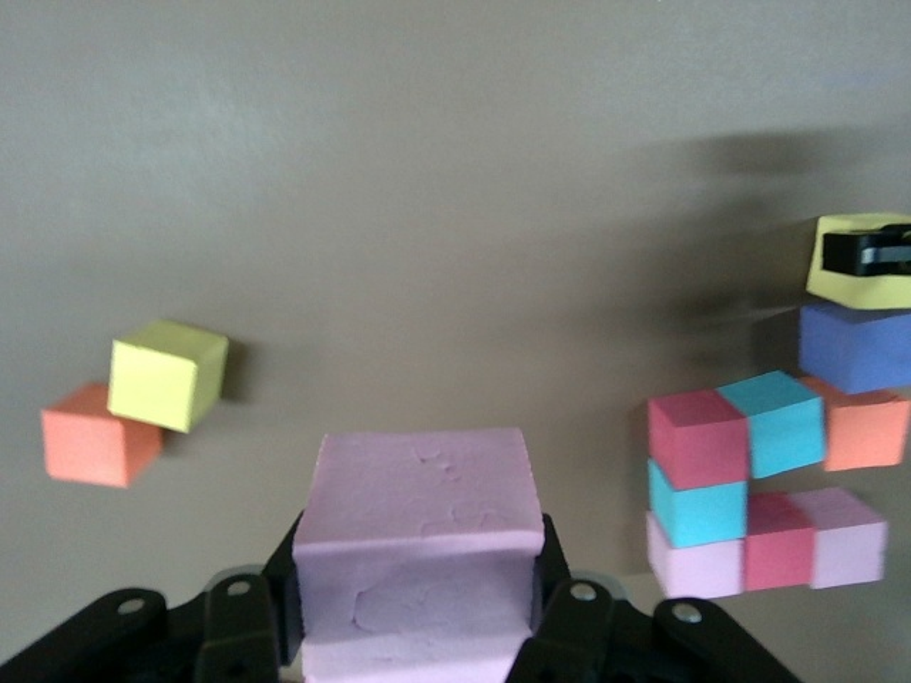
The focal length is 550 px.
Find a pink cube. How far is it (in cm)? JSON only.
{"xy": [422, 541], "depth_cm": 12.7}
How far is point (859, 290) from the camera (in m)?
0.407
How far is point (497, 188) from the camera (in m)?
0.431
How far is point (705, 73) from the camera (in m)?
0.406
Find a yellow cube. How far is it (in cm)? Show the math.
Pixel: (170, 374)
Edges: (110, 360), (221, 388)
Span in pixels = √((221 - 110)² + (388 - 360)²) = 114 px
Actual span ≈ 8.9 cm
Depth = focal length · actual span / span in pixels = 550 · 8.9 / 114 = 42.9 cm
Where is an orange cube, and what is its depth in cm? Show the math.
Pixel: (97, 443)
Edges: (50, 407), (134, 476)
Span in pixels = √((134 - 50)² + (476 - 407)²) = 109 px
Actual span ≈ 8.3 cm
Depth = focal length · actual span / span in pixels = 550 · 8.3 / 109 = 41.9 cm
